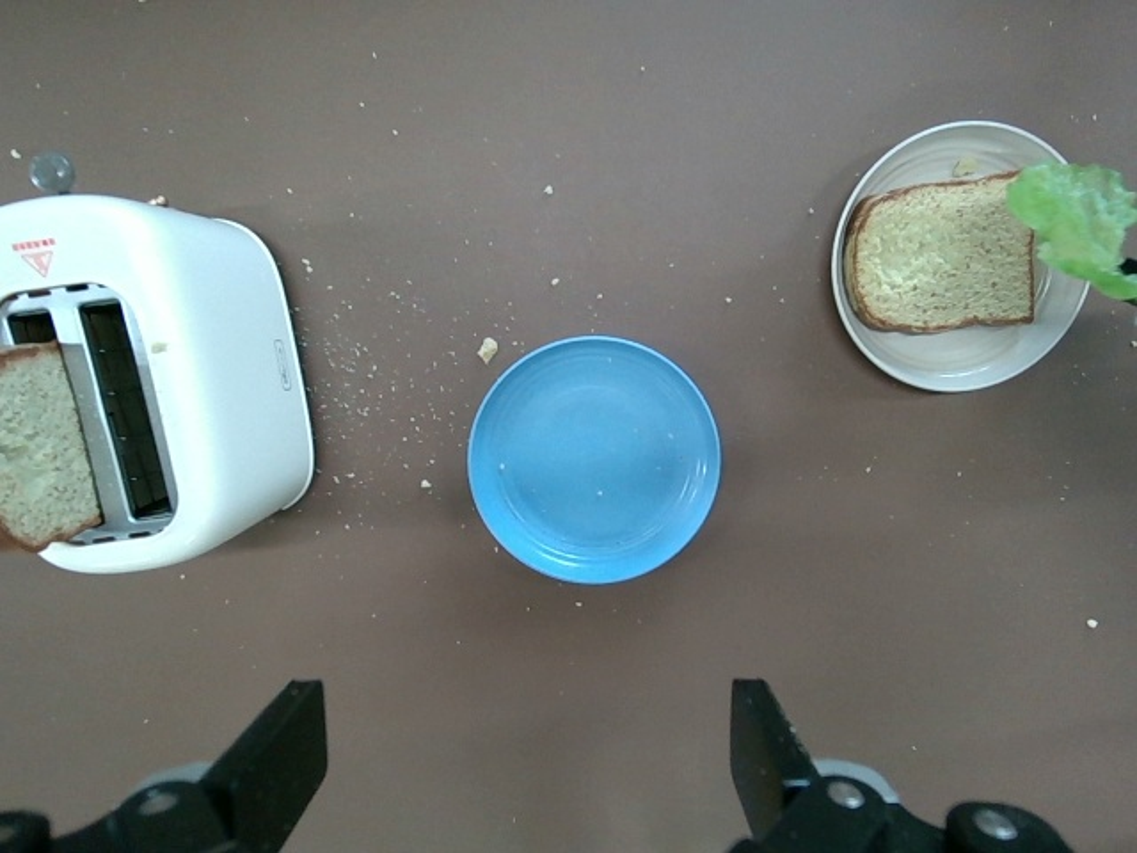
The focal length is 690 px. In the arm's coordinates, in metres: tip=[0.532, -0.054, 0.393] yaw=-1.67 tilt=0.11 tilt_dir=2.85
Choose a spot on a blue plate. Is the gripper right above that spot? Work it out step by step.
Blue plate: pixel (592, 455)
Spot straight below the gripper: (571, 417)
Offset right in the picture ~ 0.016 m
Offset up in the picture ~ -0.032 m
Picture right, in the arm's axes = (cos(yaw), sin(yaw)) = (cos(-1.67), sin(-1.67)) = (-0.099, -0.995)
Picture up, in the arm's axes = (-sin(yaw), cos(yaw)) = (0.995, -0.099)
Move = offset right * picture right + offset up * picture up = 0.016 * (-0.099, -0.995) + (-0.032) * (0.995, -0.099) = (-0.033, -0.013) m
New position = tip + move = (0.532, -0.054) + (-0.033, -0.013) = (0.499, -0.067) m
Distance to move = sqrt((-0.033)**2 + (-0.013)**2) = 0.035 m
Lined up (within 0.02 m)? 0.035 >= 0.02, so no
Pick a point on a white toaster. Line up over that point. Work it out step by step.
White toaster: pixel (198, 356)
Spot straight below the gripper: (571, 417)
Offset right in the picture ~ -0.214 m
Offset up in the picture ~ 0.065 m
Picture right, in the arm's axes = (cos(yaw), sin(yaw)) = (cos(-1.67), sin(-1.67)) = (-0.099, -0.995)
Picture up, in the arm's axes = (-sin(yaw), cos(yaw)) = (0.995, -0.099)
Move = offset right * picture right + offset up * picture up = -0.214 * (-0.099, -0.995) + 0.065 * (0.995, -0.099) = (0.086, 0.206) m
New position = tip + move = (0.532, -0.054) + (0.086, 0.206) = (0.618, 0.152) m
Distance to move = sqrt(0.086**2 + 0.206**2) = 0.223 m
Already lined up (within 0.02 m)? 0.223 >= 0.02, so no
